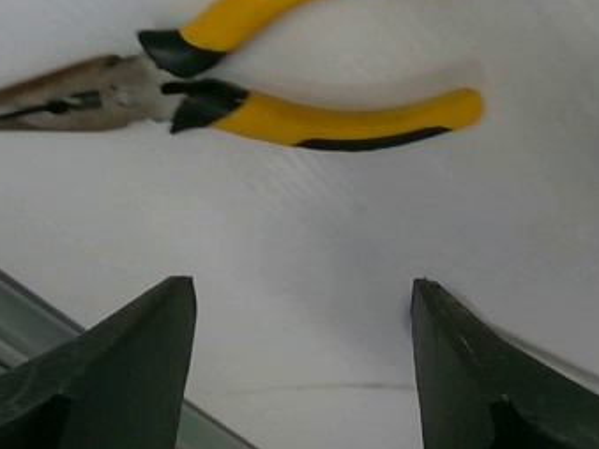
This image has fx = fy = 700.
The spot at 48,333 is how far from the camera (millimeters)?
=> Around 284 millimeters
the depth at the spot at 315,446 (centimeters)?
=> Around 31.1 centimeters
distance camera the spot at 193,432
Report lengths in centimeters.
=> Around 31.3 centimeters
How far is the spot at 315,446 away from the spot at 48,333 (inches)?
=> Around 4.9 inches
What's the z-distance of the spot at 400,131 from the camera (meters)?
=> Around 0.208 meters
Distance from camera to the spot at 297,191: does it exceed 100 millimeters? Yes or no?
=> Yes
